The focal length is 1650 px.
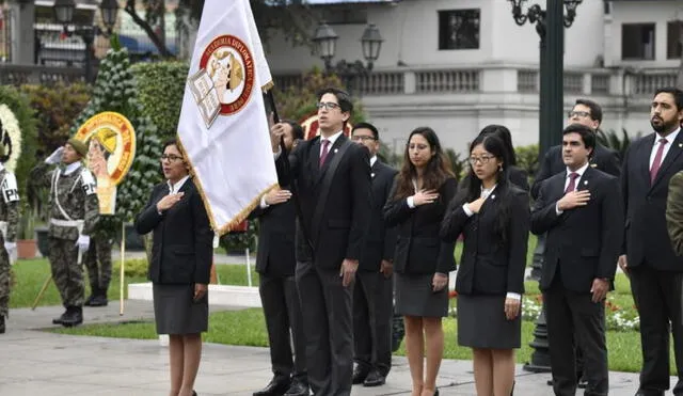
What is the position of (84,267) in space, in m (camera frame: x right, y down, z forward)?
(-3.61, 0.97, 23.14)

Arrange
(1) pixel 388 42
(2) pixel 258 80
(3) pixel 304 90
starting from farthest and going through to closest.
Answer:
(1) pixel 388 42
(3) pixel 304 90
(2) pixel 258 80

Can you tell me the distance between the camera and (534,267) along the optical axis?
21.5m

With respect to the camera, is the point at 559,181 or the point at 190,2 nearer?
the point at 559,181

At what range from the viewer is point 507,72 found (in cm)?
4681

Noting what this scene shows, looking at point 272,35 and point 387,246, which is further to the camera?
point 272,35

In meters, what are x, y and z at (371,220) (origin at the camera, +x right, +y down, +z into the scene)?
(0.25, 0.19, 13.77)

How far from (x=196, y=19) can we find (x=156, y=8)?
1.42 meters

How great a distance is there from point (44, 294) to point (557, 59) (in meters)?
9.44

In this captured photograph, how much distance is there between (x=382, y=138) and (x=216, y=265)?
22124 mm

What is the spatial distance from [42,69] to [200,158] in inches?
1361

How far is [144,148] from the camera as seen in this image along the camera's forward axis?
68.0 feet

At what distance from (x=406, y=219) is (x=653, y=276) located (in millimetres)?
1898

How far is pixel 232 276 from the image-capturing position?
25406 millimetres

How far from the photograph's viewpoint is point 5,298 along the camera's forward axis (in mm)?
18016

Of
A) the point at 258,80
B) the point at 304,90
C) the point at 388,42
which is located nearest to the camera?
the point at 258,80

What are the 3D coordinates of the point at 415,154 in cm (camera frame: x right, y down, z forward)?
(56, -33, 1241)

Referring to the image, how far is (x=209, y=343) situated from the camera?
55.0 ft

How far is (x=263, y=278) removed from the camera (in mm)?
13156

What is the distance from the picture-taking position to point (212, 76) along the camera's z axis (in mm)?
11797

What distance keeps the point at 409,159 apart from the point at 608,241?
69.2 inches

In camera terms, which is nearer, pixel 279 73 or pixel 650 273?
pixel 650 273

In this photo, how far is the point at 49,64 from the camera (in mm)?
49500
